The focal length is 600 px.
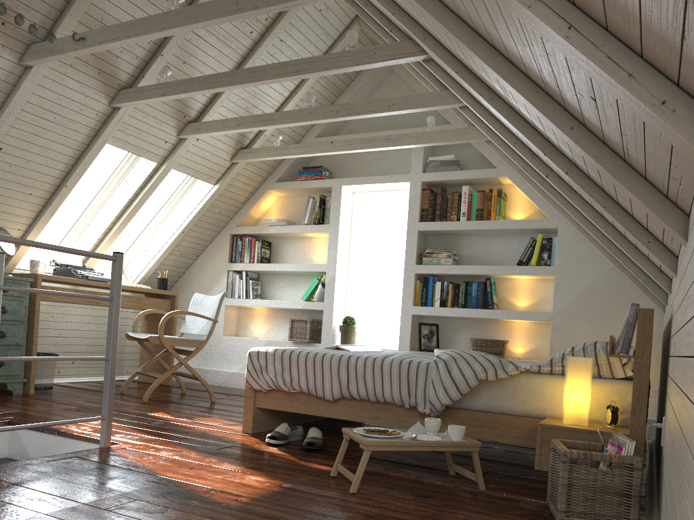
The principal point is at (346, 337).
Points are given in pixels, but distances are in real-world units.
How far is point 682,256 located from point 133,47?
3.30 metres

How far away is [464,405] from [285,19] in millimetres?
2931

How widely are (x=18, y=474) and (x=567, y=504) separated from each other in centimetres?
185

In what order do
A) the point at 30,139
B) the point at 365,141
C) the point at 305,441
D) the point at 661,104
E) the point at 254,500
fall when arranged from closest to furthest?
1. the point at 661,104
2. the point at 254,500
3. the point at 305,441
4. the point at 30,139
5. the point at 365,141

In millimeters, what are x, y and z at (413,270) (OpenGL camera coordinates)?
(514, 521, -4634)

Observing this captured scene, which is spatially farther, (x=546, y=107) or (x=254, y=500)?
(x=254, y=500)

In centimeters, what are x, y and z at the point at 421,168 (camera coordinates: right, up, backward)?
(58, 131, -463)

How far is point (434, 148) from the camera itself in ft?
15.7

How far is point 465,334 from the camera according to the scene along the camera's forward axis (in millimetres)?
4636

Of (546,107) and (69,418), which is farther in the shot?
(69,418)

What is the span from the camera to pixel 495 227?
4.35 m

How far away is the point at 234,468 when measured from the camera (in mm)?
2289

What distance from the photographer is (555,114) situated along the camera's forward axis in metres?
1.40

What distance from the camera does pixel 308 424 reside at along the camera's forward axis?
138 inches

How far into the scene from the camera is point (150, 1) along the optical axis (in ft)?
11.0

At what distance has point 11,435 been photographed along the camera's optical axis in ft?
9.73

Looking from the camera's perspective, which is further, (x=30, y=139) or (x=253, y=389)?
(x=30, y=139)

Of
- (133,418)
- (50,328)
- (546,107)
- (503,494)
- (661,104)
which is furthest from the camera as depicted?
(50,328)

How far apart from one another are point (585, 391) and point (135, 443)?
1881 millimetres

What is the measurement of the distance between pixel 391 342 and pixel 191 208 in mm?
2030

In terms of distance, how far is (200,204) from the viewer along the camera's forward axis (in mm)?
4995

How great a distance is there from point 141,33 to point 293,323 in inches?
106

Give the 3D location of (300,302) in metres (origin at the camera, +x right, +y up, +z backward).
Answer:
(-0.40, 0.30, -5.09)
